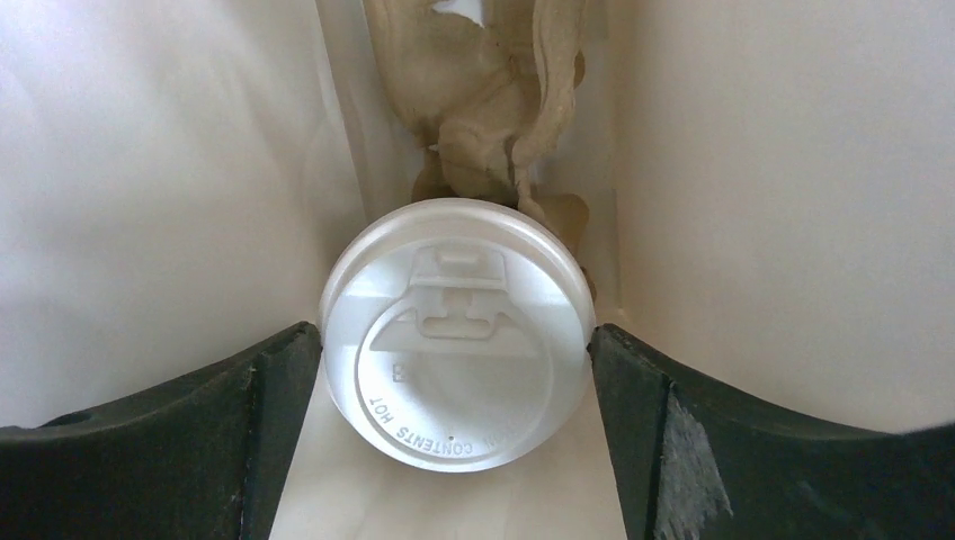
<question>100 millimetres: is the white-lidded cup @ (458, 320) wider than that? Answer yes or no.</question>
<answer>no</answer>
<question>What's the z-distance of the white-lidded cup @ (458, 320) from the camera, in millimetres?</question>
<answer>approximately 144 millimetres</answer>
